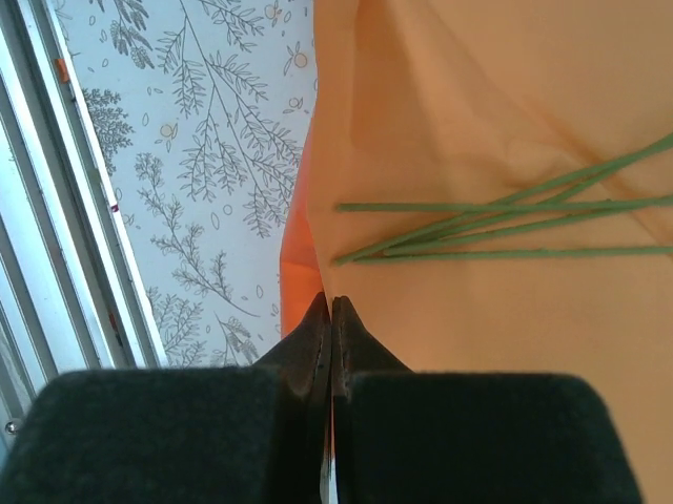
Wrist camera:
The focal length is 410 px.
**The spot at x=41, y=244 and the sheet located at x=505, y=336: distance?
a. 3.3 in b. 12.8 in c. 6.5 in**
b. 12.8 in

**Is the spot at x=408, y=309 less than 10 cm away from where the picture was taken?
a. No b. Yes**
a. No

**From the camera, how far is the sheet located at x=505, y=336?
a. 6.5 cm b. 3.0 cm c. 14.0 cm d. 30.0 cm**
d. 30.0 cm

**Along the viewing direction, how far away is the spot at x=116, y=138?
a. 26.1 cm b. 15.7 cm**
a. 26.1 cm

